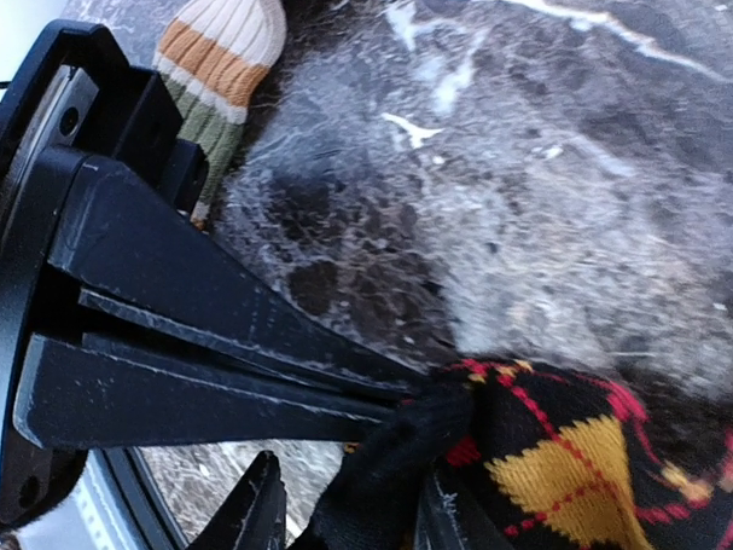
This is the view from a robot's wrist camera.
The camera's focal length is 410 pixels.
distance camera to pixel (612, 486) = 0.064m
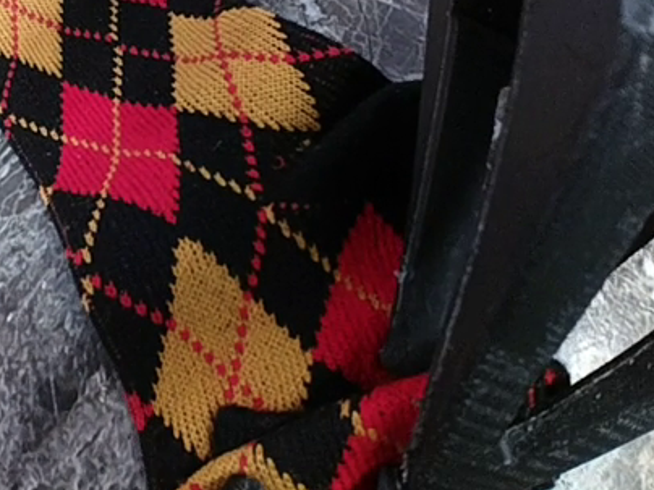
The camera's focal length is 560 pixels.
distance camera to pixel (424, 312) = 0.103m
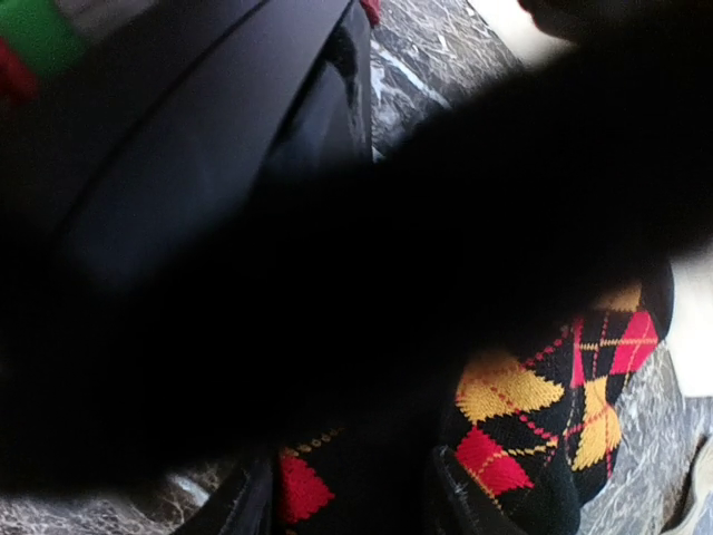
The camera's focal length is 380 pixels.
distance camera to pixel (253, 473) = 0.074m
